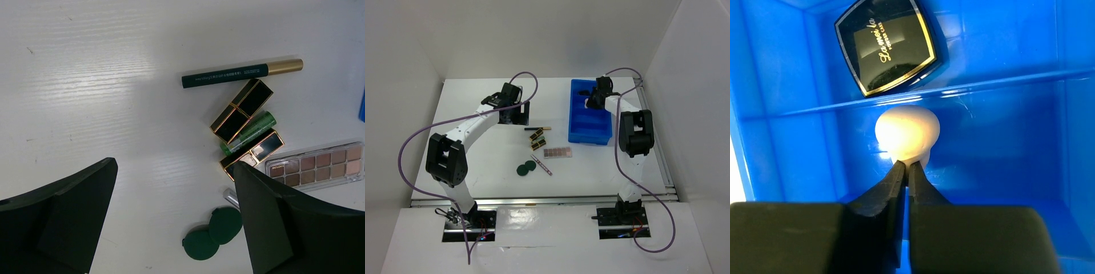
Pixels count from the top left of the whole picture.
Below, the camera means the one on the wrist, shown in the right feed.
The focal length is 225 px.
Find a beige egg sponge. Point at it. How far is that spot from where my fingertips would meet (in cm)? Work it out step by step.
Where the fingertips would meet: at (908, 164), depth ≈ 14.9 cm
Beige egg sponge: at (907, 133), depth ≈ 12.8 cm
Ahead = object depth - fingertip depth = 12.8 - 14.9 = -2.1 cm
Right of the fingertips ≈ 0.0 cm
Down from the fingertips ≈ -2.0 cm
Straight-line distance = √(ahead² + right² + down²) = √((-2.1)² + 0.0² + (-2.0)²) = 2.9 cm
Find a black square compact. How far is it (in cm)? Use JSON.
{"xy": [888, 46], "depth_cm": 14.8}
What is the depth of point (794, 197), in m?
0.16
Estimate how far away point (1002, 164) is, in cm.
15.8
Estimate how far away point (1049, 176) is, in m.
0.15
